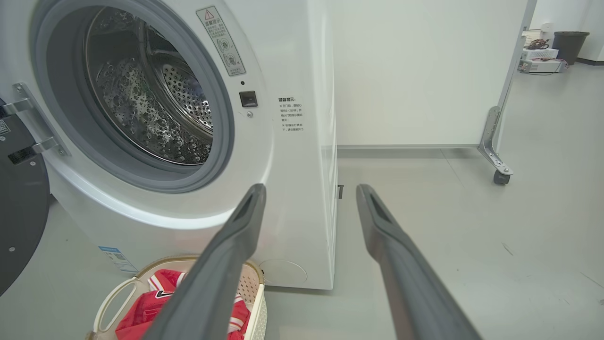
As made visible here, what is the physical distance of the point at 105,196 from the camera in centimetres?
46.0

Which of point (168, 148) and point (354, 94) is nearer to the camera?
point (168, 148)

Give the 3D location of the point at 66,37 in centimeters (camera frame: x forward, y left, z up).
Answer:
(32.0, 35.1, 22.3)

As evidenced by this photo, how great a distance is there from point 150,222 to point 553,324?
33.28 inches

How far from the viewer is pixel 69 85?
1.215ft

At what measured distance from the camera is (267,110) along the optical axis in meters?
0.310

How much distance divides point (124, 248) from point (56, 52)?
0.416 meters

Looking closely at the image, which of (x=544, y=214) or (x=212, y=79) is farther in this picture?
(x=544, y=214)

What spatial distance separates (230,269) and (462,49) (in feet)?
3.132

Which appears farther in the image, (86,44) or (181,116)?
(181,116)

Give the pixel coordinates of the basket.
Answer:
[254, 293]

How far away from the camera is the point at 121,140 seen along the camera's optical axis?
18.26 inches

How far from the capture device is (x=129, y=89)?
605 millimetres

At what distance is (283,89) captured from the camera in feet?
0.932

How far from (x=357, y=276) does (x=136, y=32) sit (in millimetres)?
871

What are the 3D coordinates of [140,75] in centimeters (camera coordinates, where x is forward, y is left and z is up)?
(64.6, 46.3, 32.0)

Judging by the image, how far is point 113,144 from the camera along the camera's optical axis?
45.0 centimetres

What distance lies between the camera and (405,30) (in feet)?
2.319
